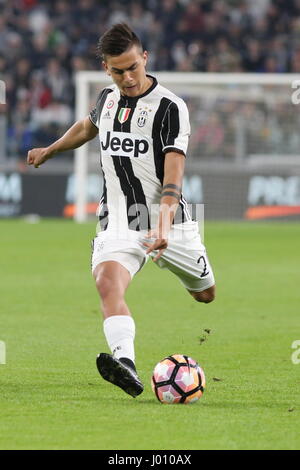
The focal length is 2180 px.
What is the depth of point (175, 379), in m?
12.54
